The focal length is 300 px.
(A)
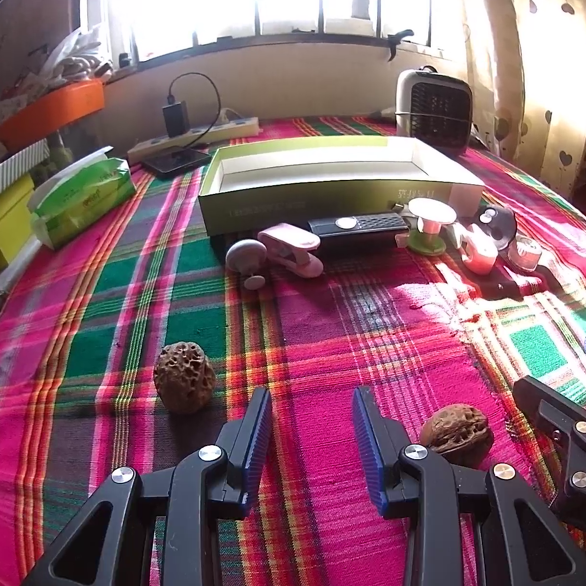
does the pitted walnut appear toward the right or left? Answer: left
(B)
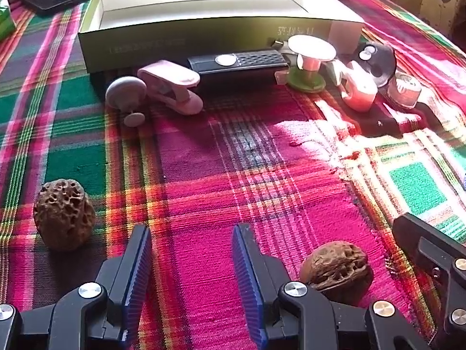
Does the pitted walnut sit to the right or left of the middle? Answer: left
